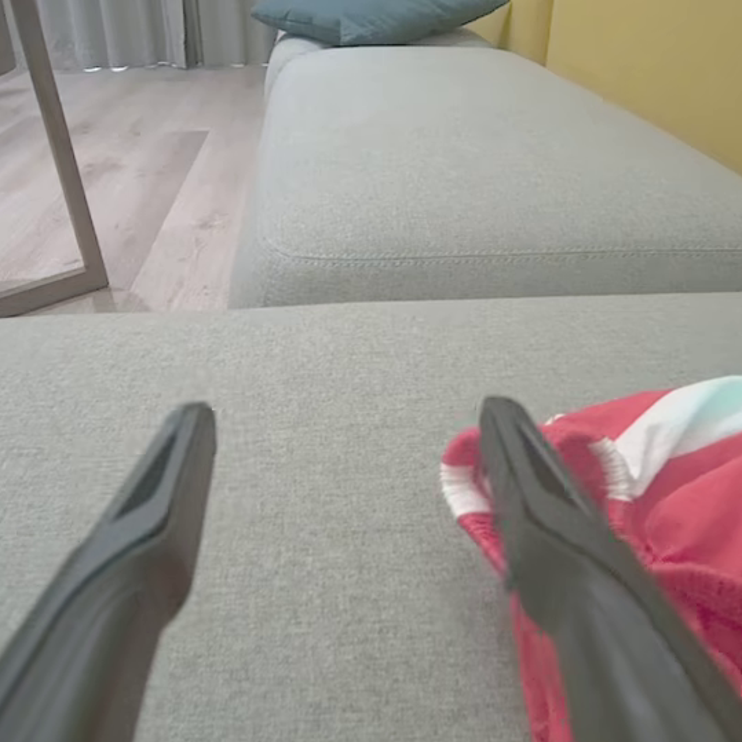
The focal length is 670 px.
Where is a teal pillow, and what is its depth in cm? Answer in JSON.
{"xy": [365, 7], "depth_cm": 152.0}
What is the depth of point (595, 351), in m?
0.35
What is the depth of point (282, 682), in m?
0.20
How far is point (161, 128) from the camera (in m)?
2.35
